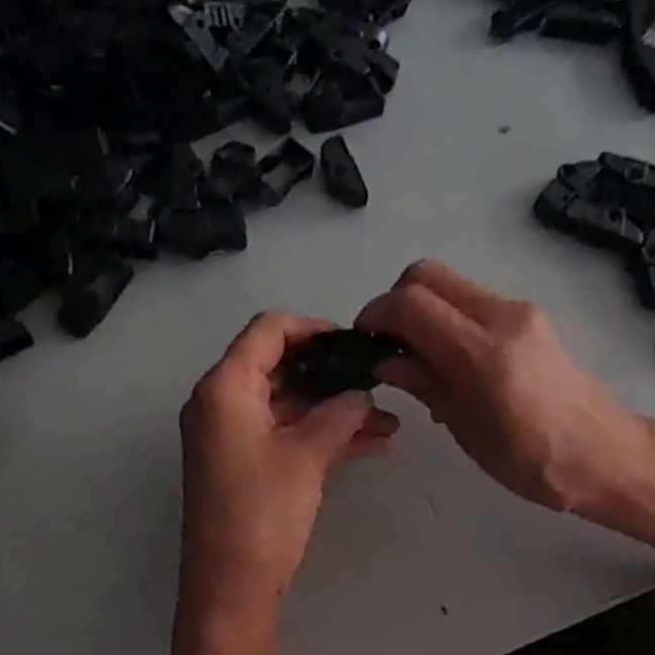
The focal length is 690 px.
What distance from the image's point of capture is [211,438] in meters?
0.27

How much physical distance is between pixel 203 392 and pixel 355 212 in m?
0.17

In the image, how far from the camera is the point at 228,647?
0.810ft

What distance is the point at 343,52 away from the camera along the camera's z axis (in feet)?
1.43

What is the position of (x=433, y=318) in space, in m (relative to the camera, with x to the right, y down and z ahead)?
(0.041, -0.004, 0.276)

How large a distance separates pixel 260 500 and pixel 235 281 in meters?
0.15

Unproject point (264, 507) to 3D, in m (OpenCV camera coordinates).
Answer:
(-0.024, 0.068, 0.263)

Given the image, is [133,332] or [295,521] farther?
[133,332]

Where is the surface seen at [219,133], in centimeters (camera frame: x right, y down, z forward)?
(-6.6, -11.7, 40.9)

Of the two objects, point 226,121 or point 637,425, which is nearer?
point 637,425

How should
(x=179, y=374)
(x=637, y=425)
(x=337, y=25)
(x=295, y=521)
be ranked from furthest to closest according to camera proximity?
(x=337, y=25), (x=179, y=374), (x=637, y=425), (x=295, y=521)

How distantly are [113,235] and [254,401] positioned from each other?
0.15 meters

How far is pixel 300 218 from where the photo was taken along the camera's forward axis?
1.325 feet

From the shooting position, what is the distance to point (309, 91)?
0.43 m

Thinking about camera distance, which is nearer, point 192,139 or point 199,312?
point 199,312

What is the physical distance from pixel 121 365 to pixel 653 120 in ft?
1.19

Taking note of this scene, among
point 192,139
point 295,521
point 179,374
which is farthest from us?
point 192,139

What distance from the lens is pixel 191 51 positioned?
413 mm

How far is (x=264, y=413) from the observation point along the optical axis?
0.28 metres

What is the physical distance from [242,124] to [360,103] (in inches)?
2.99

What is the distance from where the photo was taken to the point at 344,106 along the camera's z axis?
0.43 metres

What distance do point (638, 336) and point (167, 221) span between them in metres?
0.27

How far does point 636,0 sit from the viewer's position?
474 mm
